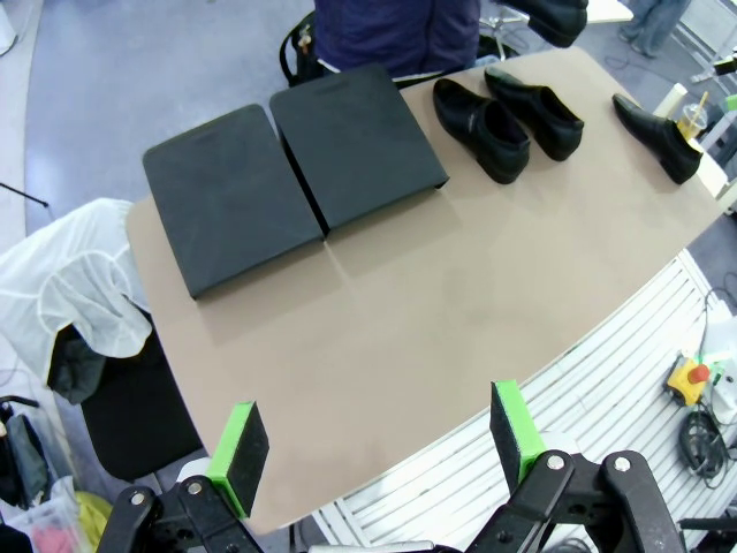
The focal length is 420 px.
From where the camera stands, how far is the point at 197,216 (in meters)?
0.57

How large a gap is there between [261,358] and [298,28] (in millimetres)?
1790

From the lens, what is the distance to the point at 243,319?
61.2 centimetres

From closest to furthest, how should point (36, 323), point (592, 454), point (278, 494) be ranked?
point (278, 494) → point (592, 454) → point (36, 323)

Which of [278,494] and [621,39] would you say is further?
[621,39]

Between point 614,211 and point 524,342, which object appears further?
point 614,211

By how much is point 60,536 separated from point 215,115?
2045mm

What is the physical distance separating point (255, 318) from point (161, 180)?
259 mm

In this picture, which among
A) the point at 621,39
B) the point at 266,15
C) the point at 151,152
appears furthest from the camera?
the point at 621,39

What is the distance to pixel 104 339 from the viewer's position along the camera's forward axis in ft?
3.38

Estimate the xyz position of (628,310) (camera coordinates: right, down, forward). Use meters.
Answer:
(0.559, 0.057, 0.798)

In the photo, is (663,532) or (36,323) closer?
(663,532)

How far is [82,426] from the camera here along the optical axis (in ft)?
4.45

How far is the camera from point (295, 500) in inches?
20.53

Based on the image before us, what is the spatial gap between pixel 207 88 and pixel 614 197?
2122 millimetres

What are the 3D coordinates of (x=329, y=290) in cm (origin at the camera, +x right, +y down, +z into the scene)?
(-6.5, 1.0, 63.6)

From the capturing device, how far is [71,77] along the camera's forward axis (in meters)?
2.10

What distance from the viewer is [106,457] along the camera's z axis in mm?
928

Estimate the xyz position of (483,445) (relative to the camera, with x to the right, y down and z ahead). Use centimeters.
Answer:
(19.7, 28.6, 69.2)

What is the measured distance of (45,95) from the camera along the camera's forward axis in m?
2.04

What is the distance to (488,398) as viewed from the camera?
588 millimetres

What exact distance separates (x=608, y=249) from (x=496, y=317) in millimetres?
278

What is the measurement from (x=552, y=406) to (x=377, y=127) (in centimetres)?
59.2
